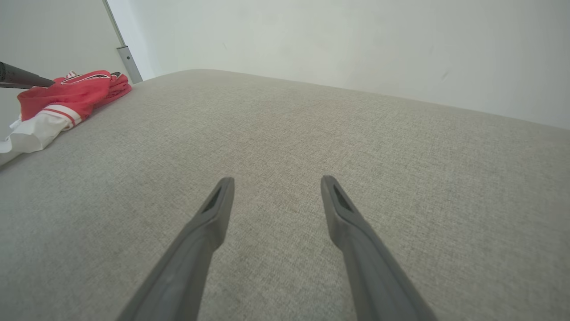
[INFO] depth to the pale wall near (356, 45) (meters): 0.44
[INFO] which farther the jersey near (71, 96) vs the spot at (390, 142): jersey near (71, 96)
[INFO] deeper of the spot at (399, 117) and the spot at (435, 278): spot at (399, 117)
